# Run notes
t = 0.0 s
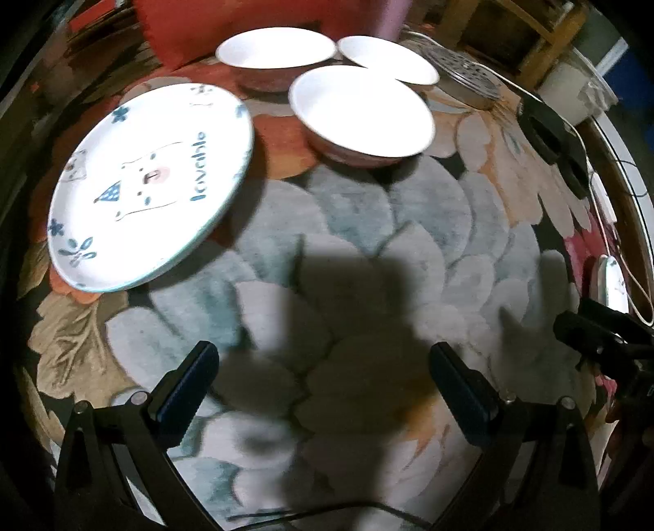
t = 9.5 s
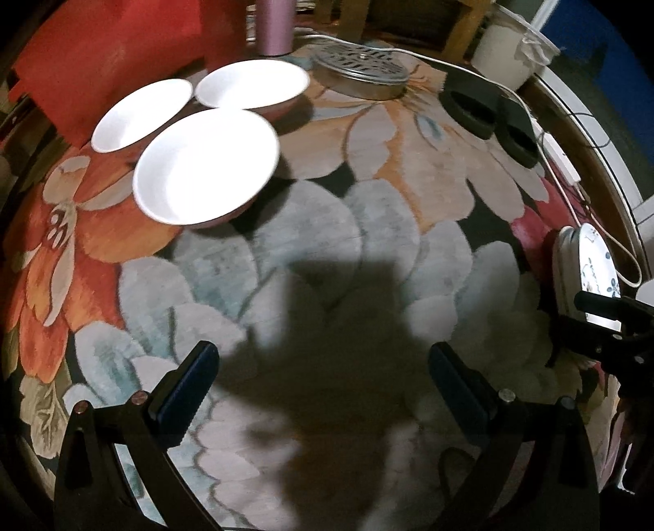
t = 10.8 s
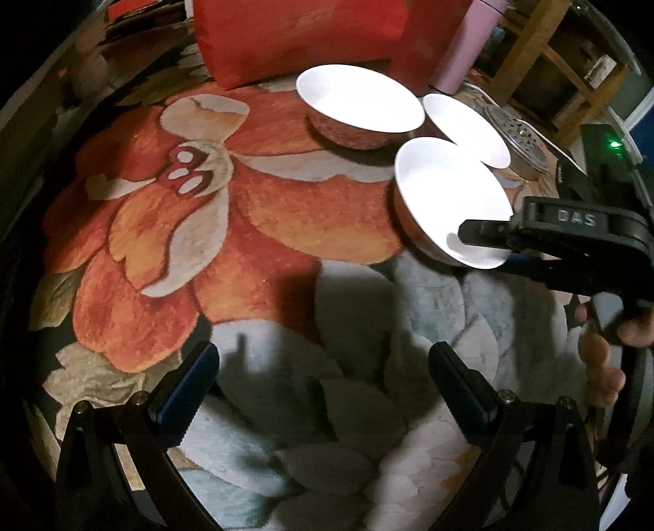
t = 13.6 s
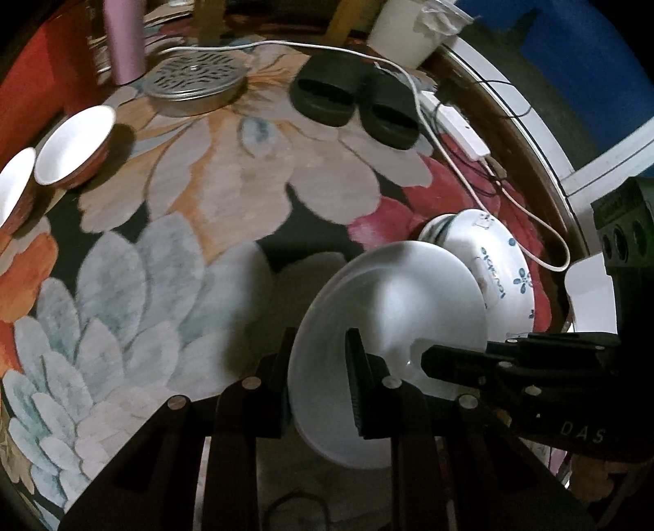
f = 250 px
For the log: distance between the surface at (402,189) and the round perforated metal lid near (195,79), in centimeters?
30.0 cm
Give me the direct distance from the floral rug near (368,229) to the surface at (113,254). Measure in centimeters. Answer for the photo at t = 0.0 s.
19.3 cm
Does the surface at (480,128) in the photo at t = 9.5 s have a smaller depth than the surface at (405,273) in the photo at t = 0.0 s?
No
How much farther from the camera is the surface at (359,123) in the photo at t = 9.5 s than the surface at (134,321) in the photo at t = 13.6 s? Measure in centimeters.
8.4 cm
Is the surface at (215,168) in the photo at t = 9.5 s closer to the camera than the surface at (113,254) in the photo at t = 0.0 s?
No
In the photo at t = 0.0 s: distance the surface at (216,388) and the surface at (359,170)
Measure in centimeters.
19.2 cm
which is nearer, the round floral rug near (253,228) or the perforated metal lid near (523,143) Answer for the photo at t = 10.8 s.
The round floral rug
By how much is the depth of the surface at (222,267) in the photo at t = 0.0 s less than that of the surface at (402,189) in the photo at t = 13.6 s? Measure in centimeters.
14.1 cm
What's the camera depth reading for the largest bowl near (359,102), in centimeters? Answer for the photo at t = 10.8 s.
20.5 cm
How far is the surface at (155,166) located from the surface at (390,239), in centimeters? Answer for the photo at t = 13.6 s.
26.8 cm
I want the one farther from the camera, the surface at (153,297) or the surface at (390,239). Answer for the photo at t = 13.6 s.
The surface at (390,239)
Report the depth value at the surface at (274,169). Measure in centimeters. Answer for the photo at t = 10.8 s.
19.0 cm
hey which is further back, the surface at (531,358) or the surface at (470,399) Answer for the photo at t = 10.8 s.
The surface at (531,358)
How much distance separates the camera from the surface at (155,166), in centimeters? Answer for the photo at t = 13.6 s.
20.1 cm
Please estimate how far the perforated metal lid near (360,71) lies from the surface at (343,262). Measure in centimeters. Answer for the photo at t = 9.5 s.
24.0 cm
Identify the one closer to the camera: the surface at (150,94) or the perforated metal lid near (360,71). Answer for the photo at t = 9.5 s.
The surface at (150,94)
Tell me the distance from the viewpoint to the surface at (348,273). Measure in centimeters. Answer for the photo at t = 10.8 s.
17.2 cm
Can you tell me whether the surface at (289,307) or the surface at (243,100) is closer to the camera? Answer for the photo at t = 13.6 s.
The surface at (289,307)
